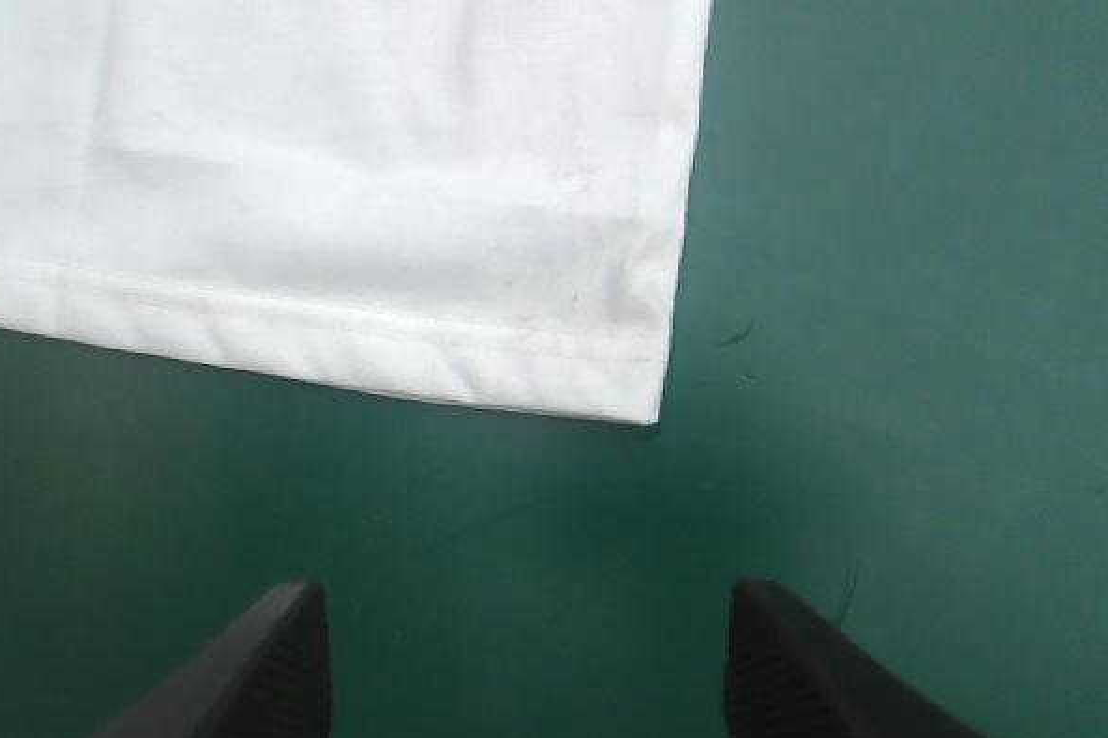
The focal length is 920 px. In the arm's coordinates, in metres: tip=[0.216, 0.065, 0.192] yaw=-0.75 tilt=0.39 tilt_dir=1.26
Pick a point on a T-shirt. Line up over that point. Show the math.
T-shirt: pixel (393, 197)
Going straight down, the gripper lands at: (589, 528)
Offset right in the picture ≈ -0.052 m
Offset up in the picture ≈ 0.084 m
Picture right, in the arm's axes = (cos(yaw), sin(yaw)) = (cos(-0.75), sin(-0.75)) = (0.732, -0.682)
Picture up, in the arm's axes = (-sin(yaw), cos(yaw)) = (0.682, 0.732)
Move = offset right × picture right + offset up × picture up = -0.052 × (0.732, -0.682) + 0.084 × (0.682, 0.732) = (0.019, 0.097) m
Goal = tip + move = (0.216, 0.065) + (0.019, 0.097) = (0.235, 0.162) m
Length of the move = √(0.019² + 0.097²) = 0.099 m
Lined up to begin with (within 0.02 m)? 0.099 ≥ 0.02, so no
